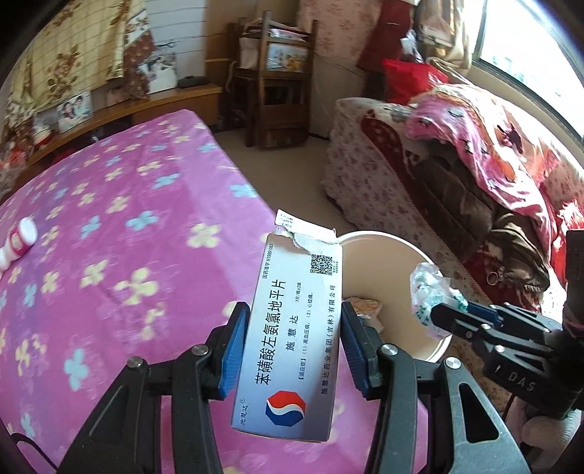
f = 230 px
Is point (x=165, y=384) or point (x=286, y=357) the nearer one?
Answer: The closer one is point (x=165, y=384).
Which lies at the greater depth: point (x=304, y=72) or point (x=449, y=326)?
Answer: Point (x=304, y=72) is the more distant one.
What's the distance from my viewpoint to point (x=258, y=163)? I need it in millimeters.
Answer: I'd say 1196 millimetres.
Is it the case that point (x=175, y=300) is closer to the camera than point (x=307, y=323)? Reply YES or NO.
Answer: NO
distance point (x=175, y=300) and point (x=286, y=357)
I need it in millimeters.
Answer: Roughly 138 millimetres.
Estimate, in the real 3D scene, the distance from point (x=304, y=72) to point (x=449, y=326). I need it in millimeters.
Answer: About 1517 millimetres.
